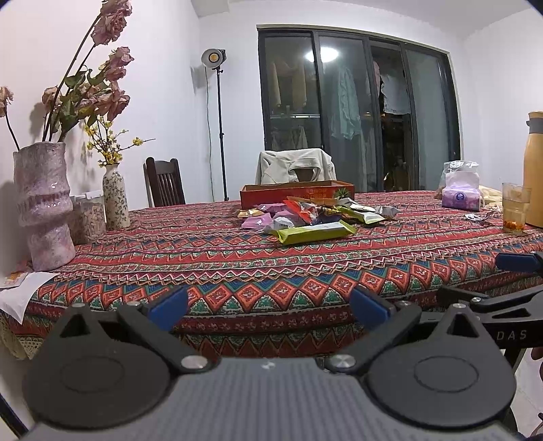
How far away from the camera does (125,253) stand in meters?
0.416

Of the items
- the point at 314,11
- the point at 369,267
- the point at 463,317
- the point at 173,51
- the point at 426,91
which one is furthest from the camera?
the point at 426,91

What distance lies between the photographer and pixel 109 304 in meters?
0.252

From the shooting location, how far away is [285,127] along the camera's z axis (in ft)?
7.741

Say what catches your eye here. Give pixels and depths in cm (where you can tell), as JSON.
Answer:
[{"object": "long yellow-green wrapped bar", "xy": [314, 232], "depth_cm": 43.2}, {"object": "counter", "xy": [238, 265], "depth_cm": 35.6}, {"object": "shallow red cardboard box", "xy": [295, 193]}]

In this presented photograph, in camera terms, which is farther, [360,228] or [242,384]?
[360,228]

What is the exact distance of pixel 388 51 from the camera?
7.110 feet

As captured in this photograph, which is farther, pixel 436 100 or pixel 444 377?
pixel 436 100

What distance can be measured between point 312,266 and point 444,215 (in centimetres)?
47.2

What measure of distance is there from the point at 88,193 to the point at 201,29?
2.329 m

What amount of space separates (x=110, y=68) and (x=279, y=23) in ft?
7.222

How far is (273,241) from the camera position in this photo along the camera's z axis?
18.24 inches

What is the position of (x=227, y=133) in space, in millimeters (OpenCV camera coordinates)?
(-372, -816, 2104)

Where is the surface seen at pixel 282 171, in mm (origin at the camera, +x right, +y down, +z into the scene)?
(84, -353, 1627)

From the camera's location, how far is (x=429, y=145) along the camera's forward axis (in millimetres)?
2324

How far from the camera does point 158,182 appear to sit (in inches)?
43.63

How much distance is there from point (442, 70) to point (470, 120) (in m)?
0.692

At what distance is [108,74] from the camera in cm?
48.7
